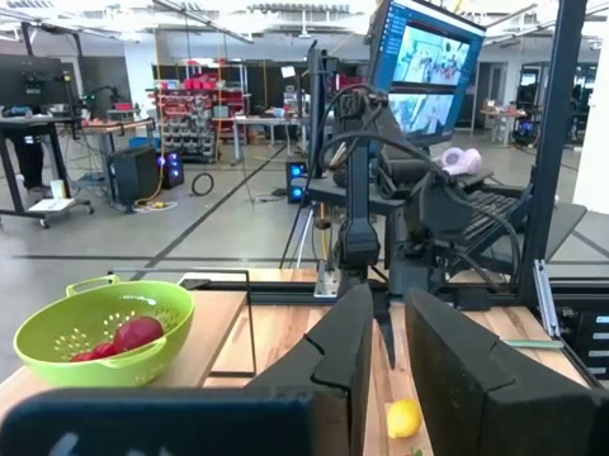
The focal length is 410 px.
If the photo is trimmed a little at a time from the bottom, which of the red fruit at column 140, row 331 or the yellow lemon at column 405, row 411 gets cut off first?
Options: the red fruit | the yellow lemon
the yellow lemon
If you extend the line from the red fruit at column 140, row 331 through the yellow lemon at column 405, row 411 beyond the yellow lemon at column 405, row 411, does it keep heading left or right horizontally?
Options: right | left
right
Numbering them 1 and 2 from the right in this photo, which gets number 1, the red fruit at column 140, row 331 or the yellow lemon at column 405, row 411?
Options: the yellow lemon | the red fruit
the yellow lemon
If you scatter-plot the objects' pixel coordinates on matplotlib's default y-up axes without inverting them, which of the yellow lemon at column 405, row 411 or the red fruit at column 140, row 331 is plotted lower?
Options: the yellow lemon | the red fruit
the red fruit
